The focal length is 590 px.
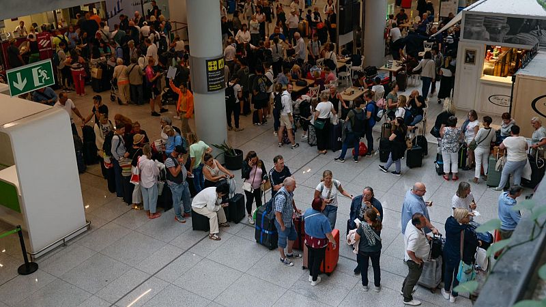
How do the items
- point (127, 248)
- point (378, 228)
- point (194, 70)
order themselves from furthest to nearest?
point (194, 70)
point (127, 248)
point (378, 228)

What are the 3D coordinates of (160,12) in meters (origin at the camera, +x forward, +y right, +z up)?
(22.81, -4.39, 5.48)

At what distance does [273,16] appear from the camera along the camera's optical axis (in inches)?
1036

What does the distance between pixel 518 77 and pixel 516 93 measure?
335 millimetres

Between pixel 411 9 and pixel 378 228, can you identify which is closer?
pixel 378 228

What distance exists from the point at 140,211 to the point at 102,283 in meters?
2.11

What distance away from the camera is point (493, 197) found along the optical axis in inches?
403

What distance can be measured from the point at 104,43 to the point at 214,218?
450 inches

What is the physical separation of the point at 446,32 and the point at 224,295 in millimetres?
14165

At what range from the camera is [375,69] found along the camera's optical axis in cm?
1628

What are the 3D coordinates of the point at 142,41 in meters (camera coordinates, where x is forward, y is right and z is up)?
(18.31, -4.08, 3.50)

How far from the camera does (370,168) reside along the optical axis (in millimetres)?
11586

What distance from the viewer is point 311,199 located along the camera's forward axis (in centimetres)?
1027

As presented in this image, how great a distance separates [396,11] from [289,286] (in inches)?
804

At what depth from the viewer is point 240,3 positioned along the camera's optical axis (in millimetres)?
27578

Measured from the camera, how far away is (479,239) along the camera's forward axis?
7422 mm

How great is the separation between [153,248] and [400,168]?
515 centimetres

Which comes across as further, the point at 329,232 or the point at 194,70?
the point at 194,70

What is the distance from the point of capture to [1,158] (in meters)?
9.61

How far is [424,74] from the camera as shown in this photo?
14.9 m

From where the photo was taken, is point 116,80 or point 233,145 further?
point 116,80

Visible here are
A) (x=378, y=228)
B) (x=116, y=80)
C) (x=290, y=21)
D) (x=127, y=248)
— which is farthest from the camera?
(x=290, y=21)

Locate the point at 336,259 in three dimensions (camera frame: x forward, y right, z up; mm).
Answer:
(8094, 870, -1463)
